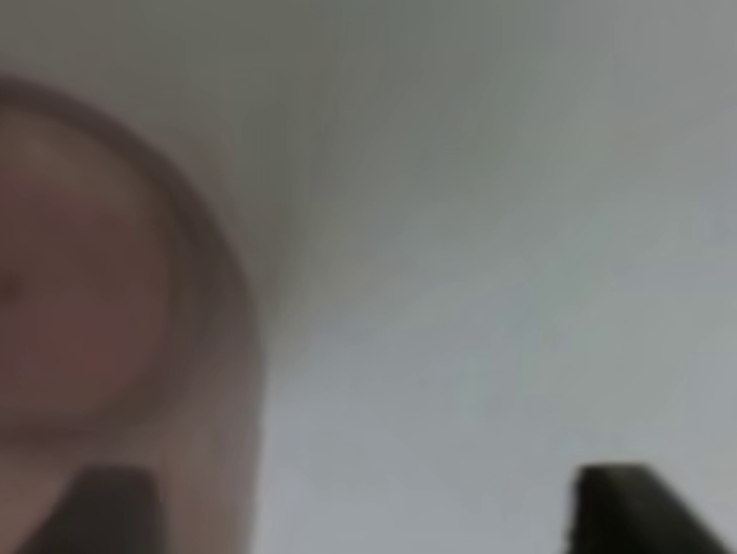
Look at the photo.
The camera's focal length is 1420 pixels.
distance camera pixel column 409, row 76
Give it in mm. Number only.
124

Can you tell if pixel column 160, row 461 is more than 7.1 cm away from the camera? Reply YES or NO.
YES

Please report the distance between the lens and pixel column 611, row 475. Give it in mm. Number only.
120

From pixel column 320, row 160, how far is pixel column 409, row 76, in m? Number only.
0.011

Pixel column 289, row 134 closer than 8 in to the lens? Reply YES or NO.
YES

